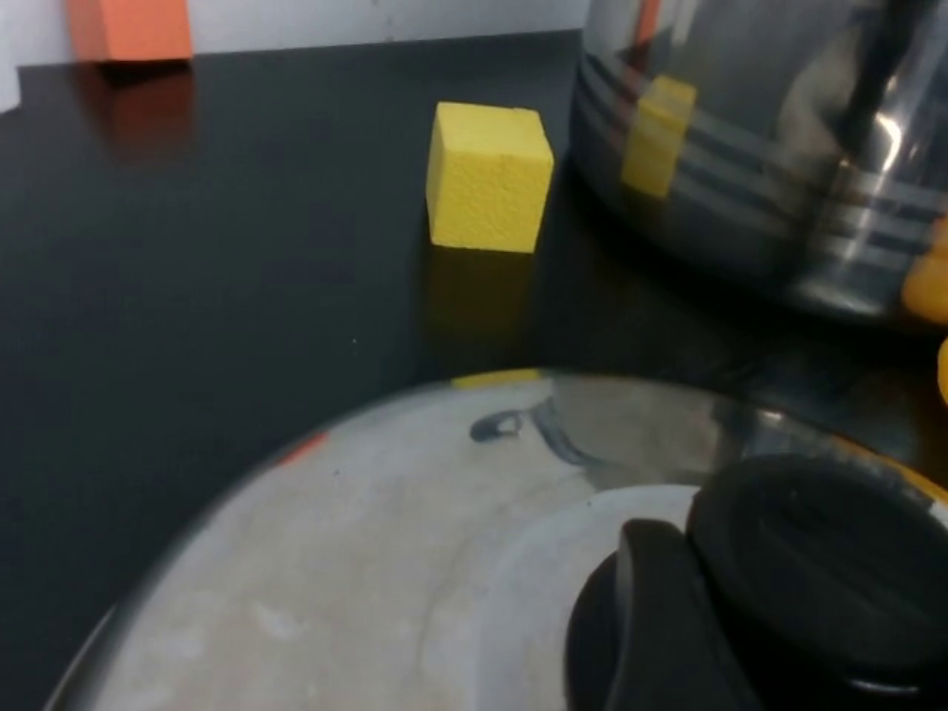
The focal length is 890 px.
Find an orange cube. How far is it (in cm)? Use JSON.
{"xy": [113, 30], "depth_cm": 37.3}
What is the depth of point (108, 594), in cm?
18.4
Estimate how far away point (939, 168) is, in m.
0.271
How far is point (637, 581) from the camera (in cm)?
9.4
